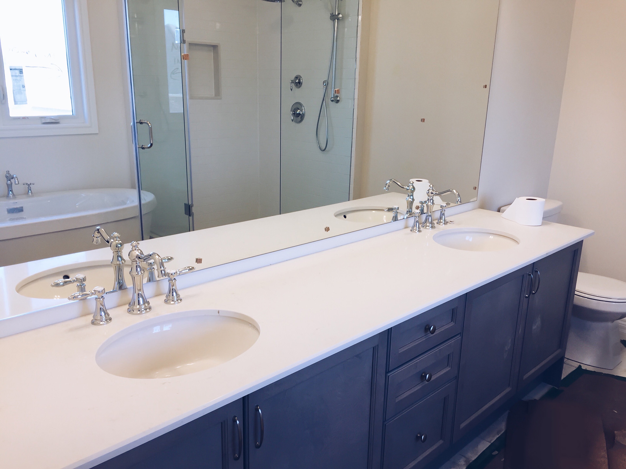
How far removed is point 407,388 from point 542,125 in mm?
2255

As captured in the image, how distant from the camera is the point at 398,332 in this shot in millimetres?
1533

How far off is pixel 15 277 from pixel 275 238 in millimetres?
857

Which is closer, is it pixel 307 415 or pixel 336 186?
pixel 307 415

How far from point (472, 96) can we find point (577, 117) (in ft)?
3.70

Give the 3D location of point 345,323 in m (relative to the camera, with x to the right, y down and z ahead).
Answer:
(0.09, 0.25, 1.41)

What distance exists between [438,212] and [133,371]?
183cm

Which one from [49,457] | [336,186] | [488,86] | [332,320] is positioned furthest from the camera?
[488,86]

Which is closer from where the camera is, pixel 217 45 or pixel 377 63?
pixel 217 45

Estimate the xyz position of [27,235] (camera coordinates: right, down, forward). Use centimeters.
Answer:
(-72, 0, 124)

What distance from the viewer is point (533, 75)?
292 cm

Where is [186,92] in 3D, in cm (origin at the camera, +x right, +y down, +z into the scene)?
(-36, -41, 142)

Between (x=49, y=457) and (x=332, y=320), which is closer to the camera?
(x=49, y=457)

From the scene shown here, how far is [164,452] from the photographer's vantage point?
1038mm

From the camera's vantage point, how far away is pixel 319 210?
78.0 inches

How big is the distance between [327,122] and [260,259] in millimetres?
575

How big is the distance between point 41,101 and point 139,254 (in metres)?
0.47

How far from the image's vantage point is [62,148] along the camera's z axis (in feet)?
3.88

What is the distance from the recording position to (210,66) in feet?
4.76

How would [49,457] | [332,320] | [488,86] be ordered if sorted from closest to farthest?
[49,457], [332,320], [488,86]

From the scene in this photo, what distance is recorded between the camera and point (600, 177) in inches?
126

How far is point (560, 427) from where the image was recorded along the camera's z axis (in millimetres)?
2283

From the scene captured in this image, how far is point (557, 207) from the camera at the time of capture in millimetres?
3203
